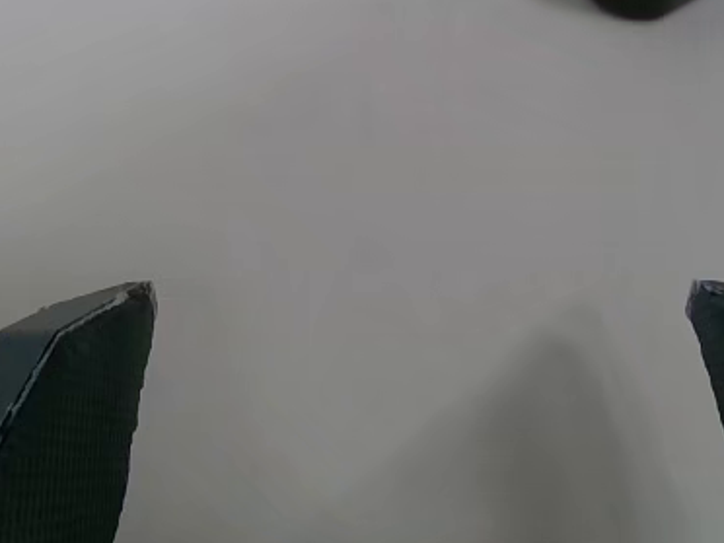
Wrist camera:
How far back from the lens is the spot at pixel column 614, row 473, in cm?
10.9 cm.
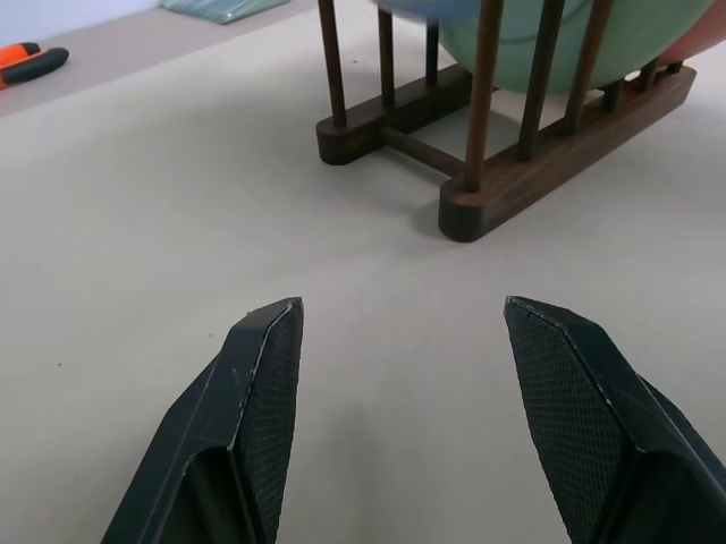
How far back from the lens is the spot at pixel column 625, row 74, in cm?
21.2 cm.
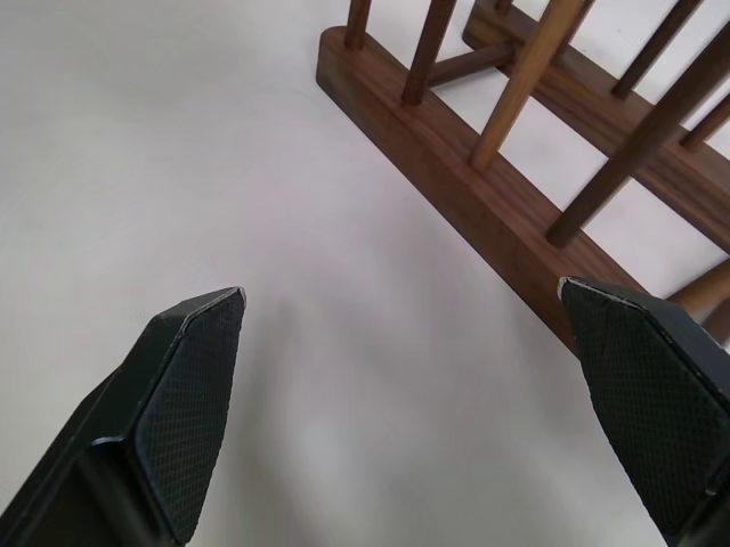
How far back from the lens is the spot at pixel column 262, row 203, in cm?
15.2 cm.
